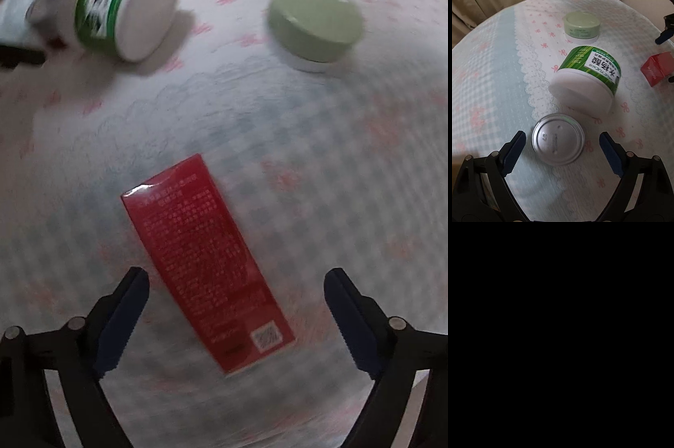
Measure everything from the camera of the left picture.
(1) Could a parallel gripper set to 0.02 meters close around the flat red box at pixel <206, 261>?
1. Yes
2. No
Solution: 2
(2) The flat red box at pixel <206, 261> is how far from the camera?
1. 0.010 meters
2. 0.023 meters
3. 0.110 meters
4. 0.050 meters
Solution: 3
